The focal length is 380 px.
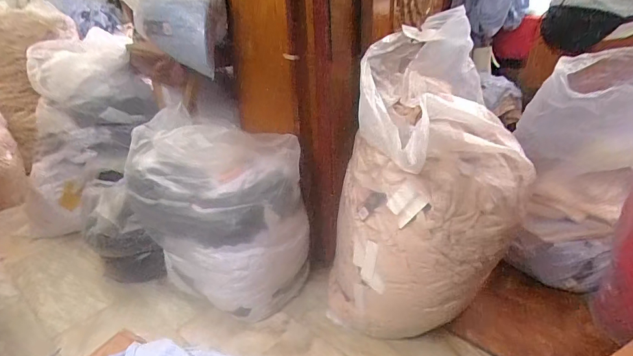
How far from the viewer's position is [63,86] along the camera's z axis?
1521mm

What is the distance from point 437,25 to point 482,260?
663 millimetres

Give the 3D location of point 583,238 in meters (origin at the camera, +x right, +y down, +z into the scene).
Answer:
(0.903, 0.205, 1.295)

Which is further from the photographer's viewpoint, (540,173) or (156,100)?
(156,100)

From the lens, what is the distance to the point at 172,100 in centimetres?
161.8

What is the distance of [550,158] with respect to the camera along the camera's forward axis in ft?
4.168

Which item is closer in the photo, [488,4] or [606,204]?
[606,204]

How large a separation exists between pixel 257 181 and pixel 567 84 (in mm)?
974

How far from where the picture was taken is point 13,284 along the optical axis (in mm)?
1511

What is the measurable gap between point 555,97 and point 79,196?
1881 mm

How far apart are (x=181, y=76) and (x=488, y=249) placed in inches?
44.22

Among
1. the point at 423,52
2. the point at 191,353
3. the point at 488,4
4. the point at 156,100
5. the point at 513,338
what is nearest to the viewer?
the point at 191,353

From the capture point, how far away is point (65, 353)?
3.969 feet

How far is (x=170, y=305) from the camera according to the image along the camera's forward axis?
1.410m

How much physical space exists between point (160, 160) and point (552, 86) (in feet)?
4.032

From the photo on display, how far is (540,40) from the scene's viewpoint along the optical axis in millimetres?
1552

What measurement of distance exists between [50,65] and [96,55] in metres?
0.168

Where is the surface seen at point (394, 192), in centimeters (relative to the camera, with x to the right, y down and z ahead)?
(21.8, 4.1, 107.6)

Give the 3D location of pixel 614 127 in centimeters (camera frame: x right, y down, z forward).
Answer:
(79.4, -13.4, 102.0)

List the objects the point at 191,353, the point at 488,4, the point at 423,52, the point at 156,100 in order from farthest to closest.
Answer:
1. the point at 156,100
2. the point at 488,4
3. the point at 423,52
4. the point at 191,353

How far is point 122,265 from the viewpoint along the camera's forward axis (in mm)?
1498

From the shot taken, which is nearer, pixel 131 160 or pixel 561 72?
pixel 561 72

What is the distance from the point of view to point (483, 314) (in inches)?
50.41
